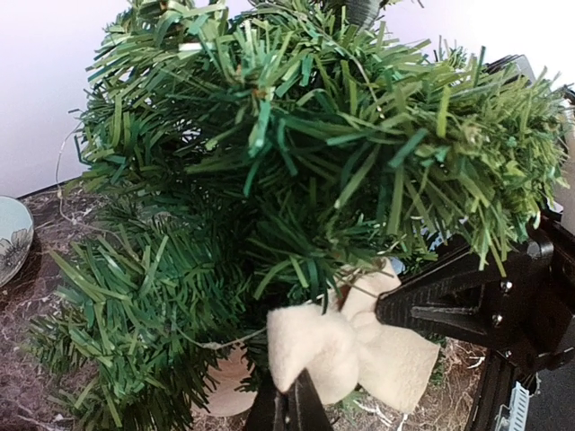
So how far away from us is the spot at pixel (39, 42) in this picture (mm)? 298 mm.
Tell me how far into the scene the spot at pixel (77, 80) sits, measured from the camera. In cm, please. 38.6 cm.
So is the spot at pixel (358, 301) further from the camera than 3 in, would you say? Yes.
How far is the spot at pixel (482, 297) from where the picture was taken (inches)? 5.2 in.
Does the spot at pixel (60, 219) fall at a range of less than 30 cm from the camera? No.
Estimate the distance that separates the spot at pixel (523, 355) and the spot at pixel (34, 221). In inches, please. 21.8 in.
